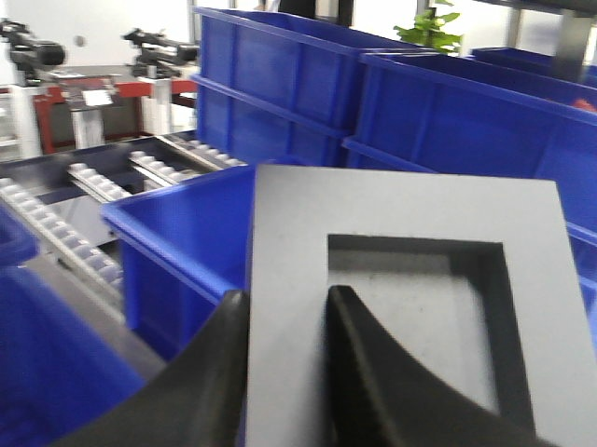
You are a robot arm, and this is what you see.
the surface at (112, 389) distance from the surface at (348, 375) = 28.5 centimetres
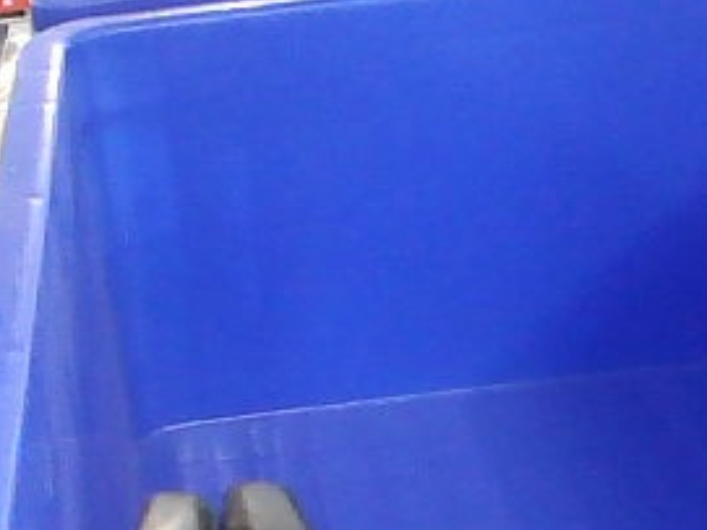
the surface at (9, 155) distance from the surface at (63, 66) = 8.2 centimetres
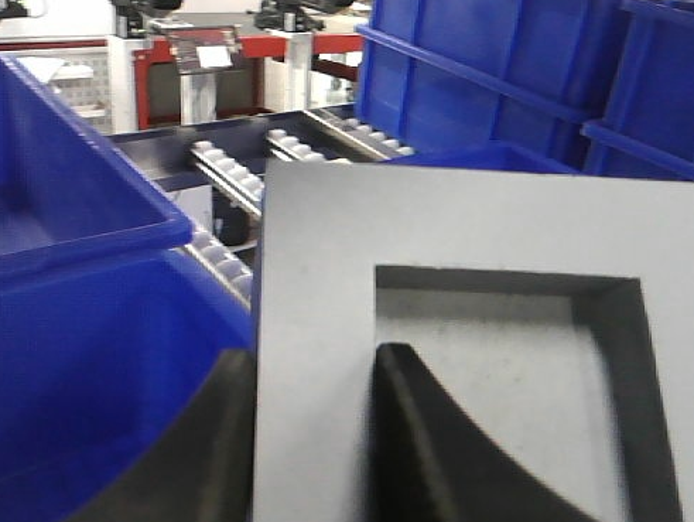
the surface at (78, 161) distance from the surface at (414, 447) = 63.6 centimetres
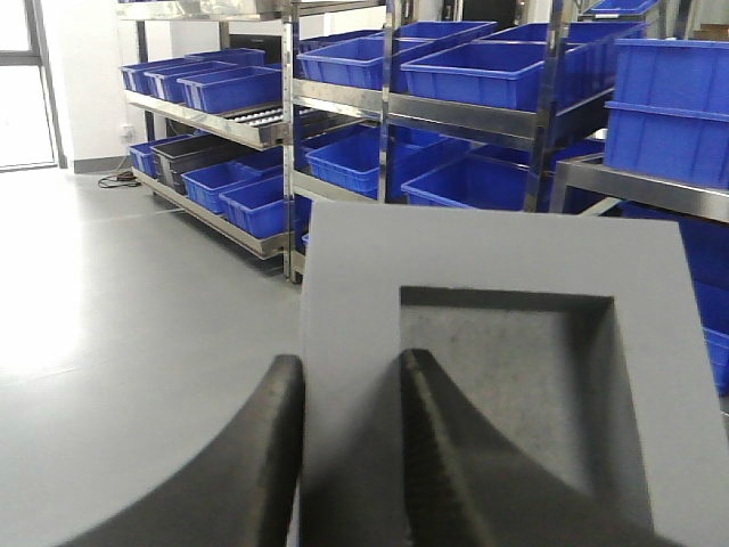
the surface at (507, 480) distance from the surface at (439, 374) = 3.3 centimetres
